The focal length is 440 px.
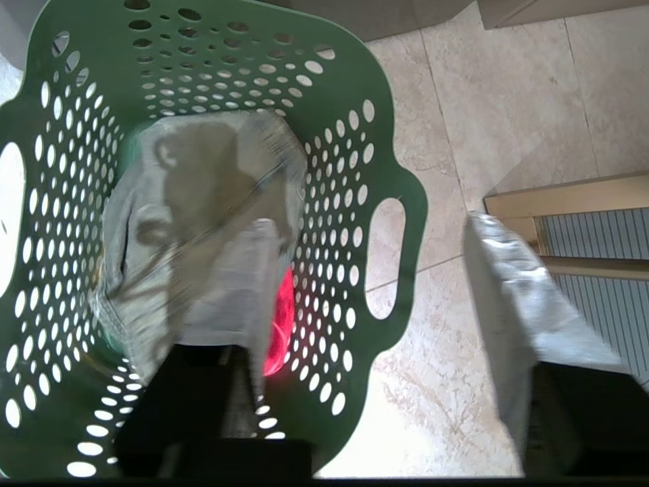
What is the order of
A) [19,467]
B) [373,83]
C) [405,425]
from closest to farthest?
[19,467], [373,83], [405,425]

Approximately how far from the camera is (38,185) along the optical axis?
0.343 metres

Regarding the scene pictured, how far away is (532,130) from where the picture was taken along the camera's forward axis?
2.704 ft

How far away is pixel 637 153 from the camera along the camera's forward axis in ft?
2.978

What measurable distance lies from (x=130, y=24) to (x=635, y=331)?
70.4 centimetres

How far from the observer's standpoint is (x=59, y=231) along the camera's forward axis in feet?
1.327

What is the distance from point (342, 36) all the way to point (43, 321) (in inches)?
14.05

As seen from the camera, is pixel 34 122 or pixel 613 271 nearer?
pixel 34 122

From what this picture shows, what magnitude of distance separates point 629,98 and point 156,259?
3.185 feet

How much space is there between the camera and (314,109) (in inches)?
19.53

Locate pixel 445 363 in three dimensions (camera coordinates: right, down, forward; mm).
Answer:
(211, 210, 771)

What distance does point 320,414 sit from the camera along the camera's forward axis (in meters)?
0.423

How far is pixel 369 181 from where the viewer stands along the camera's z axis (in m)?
0.412

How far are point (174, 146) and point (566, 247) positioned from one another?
0.576 metres

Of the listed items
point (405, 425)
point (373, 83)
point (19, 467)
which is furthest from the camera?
point (405, 425)

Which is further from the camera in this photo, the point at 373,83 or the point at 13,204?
the point at 13,204

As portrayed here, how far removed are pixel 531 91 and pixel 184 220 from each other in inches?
27.11

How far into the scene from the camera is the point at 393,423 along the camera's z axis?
0.737 meters

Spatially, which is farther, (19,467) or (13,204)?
(13,204)

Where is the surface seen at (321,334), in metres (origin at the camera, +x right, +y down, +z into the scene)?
(-0.004, 0.096, 0.468)

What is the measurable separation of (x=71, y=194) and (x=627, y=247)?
0.660 m

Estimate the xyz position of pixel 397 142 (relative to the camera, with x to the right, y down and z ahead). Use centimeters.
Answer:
(12.2, -17.1, 74.4)

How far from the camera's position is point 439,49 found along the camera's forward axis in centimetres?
76.8
